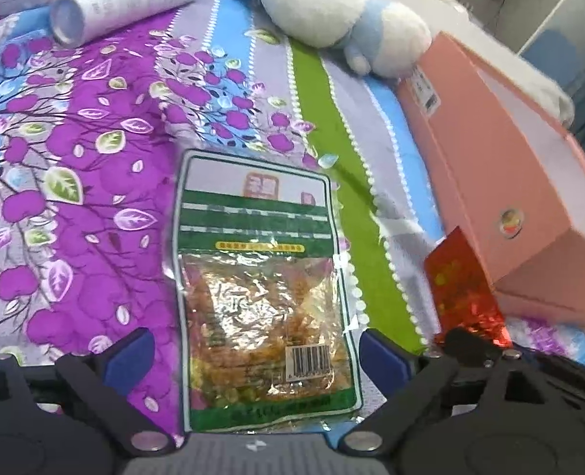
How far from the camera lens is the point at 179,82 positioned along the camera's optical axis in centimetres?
28.2

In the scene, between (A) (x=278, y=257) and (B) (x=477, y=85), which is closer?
(A) (x=278, y=257)

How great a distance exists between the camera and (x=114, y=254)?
7.02 inches

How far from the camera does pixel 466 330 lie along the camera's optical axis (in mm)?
206

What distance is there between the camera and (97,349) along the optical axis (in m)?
0.147

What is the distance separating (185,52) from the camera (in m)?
0.312

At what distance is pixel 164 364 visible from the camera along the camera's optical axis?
0.518ft

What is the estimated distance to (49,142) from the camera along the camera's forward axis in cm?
18.8

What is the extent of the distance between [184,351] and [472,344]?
0.549 feet

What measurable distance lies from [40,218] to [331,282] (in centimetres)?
17.3

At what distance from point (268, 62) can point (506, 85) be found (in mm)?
344

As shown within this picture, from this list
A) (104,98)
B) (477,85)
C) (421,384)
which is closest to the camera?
(421,384)

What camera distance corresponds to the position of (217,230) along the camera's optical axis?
0.187 meters

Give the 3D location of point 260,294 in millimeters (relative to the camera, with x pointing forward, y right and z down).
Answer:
(187, -17, 30)

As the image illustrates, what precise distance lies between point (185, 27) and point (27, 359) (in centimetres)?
36.4

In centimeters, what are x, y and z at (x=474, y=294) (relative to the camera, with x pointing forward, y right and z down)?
(21.4, 12.0, 3.6)

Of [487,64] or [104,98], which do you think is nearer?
[104,98]

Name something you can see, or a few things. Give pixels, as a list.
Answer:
- green-and-clear snack bag (263, 284)
